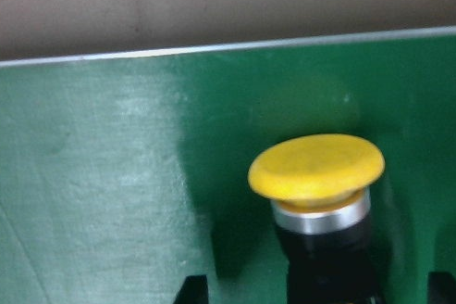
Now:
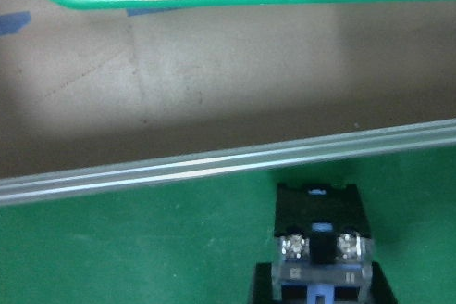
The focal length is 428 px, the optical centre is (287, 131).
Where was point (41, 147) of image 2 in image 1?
[7, 54]
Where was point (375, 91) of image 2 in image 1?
[404, 11]
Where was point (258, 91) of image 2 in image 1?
[273, 1]
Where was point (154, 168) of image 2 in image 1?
[154, 49]
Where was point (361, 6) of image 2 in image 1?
out of view
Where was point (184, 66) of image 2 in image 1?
out of view
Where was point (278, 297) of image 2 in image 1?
on the gripper
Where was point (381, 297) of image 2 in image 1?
on the gripper
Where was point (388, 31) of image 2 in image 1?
out of view
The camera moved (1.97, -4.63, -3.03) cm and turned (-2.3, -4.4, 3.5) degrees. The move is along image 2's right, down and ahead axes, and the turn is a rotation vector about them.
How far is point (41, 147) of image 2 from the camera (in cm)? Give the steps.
Match in image 1: (7, 54)
Lens distortion: small
Without the rotation = (7, 54) rotated by (2.3, 4.4, -3.5) degrees = (46, 56)
Parallax in y = 56 − 147 = -91 px
Pixels from centre = 56 − 131 = -75 px
Depth = (focal length × move down − pixels from centre × move ahead) ÷ parallax = (428 × (-4.63) − (-75) × (-3.03)) ÷ (-91) = (-1981.64 − 227.25) ÷ (-91) = -2208.89 ÷ (-91) = 24.3 cm
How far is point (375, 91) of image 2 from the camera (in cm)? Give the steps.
Match in image 1: (404, 11)
Lens distortion: small
Without the rotation = (404, 11) rotated by (2.3, 4.4, -3.5) degrees = (433, -19)
Parallax in y = -19 − 91 = -110 px
Pixels from centre = -19 − 131 = -150 px
Depth = (focal length × move down − pixels from centre × move ahead) ÷ parallax = (428 × (-4.63) − (-150) × (-3.03)) ÷ (-110) = (-1981.64 − 454.5) ÷ (-110) = -2436.14 ÷ (-110) = 22.1 cm
